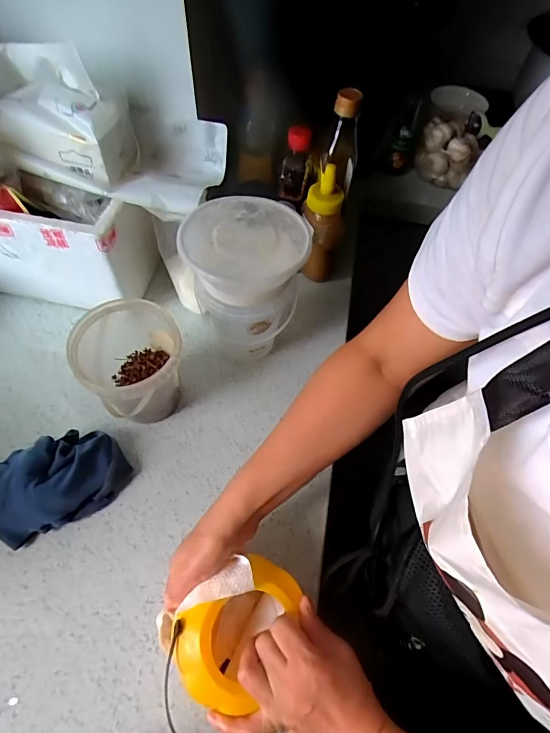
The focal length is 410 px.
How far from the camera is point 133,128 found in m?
0.52

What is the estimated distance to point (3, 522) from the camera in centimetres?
44.9

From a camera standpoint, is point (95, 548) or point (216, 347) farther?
point (216, 347)

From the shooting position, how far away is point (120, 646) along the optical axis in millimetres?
418

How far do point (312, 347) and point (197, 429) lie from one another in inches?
8.27

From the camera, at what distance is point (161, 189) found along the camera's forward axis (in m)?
0.49

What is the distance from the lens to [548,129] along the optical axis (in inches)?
6.87

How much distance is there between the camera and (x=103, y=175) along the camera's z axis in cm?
49.0

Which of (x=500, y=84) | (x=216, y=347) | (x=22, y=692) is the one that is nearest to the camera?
(x=22, y=692)

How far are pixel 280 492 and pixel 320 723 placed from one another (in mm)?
175

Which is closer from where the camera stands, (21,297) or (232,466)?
(232,466)

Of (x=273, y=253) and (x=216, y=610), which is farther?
(x=273, y=253)

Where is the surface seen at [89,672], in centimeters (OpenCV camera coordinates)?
(-18.5, 30.5, 40.7)

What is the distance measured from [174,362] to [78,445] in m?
0.15

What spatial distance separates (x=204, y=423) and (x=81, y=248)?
0.888ft

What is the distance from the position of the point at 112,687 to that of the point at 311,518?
0.26 m

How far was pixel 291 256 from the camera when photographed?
43.6 cm

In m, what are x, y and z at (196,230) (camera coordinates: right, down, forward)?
(-0.086, -0.150, 0.450)

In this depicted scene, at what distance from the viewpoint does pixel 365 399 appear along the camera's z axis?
1.228 feet

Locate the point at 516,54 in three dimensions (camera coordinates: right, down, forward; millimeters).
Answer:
(633, -818, 1068)

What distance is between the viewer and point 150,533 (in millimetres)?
474

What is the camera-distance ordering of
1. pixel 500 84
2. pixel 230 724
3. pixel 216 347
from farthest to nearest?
pixel 500 84 → pixel 216 347 → pixel 230 724

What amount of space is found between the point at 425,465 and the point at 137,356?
390mm
